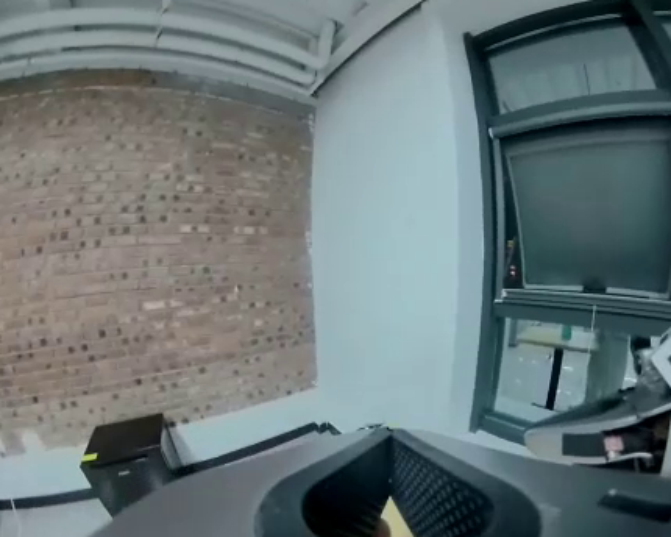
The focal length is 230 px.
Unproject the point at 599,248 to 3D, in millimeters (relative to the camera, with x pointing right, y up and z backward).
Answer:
(1162, 156, -672)

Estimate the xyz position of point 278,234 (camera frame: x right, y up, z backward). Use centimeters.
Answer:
(-38.8, 23.1, -165.2)

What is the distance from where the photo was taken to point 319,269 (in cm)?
168.4

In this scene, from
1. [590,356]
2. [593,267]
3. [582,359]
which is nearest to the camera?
[593,267]

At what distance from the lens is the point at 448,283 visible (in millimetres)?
813

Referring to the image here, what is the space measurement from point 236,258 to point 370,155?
3.249ft

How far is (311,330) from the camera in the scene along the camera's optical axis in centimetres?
174.2

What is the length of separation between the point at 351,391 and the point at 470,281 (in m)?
0.979

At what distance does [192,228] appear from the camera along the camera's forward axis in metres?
1.360

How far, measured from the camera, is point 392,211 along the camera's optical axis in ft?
3.556

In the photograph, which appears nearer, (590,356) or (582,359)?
(590,356)

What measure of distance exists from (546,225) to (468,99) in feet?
2.353

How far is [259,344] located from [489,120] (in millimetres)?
1834

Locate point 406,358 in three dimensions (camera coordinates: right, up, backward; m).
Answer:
(0.312, -0.401, -0.969)

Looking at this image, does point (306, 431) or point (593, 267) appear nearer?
point (593, 267)

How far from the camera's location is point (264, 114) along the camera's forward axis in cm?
161.9

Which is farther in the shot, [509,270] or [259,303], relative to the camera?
[259,303]

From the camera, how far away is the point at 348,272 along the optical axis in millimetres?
1373

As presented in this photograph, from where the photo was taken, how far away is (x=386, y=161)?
1.137 meters

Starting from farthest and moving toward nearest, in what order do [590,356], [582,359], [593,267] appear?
1. [582,359]
2. [590,356]
3. [593,267]

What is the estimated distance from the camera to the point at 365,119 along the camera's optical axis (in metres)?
1.293

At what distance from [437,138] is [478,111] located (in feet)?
1.168

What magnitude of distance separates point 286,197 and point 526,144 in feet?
4.835
